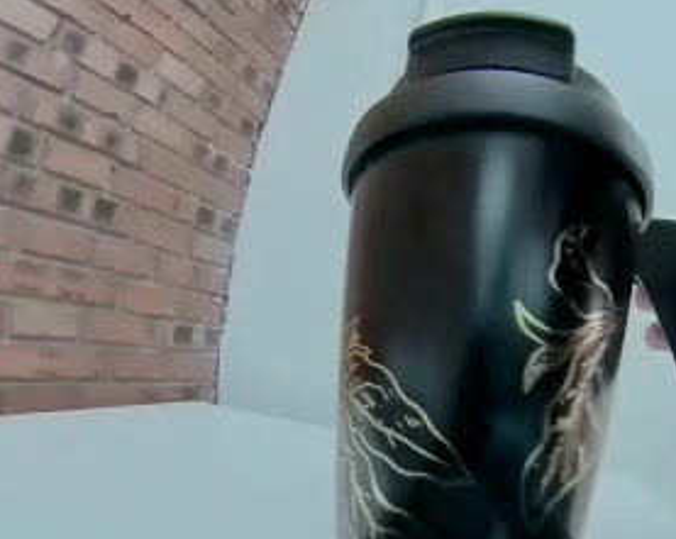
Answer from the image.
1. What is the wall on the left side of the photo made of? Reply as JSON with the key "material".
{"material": "brick"}
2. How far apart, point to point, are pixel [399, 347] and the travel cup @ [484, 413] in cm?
2.3cm
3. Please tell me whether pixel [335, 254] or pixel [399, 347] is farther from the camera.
pixel [335, 254]
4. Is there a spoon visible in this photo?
No, there is no spoon visible.
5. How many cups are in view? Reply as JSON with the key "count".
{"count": 1}
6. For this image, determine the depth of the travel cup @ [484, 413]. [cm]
6.4cm
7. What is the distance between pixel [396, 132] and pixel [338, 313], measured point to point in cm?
61.2cm
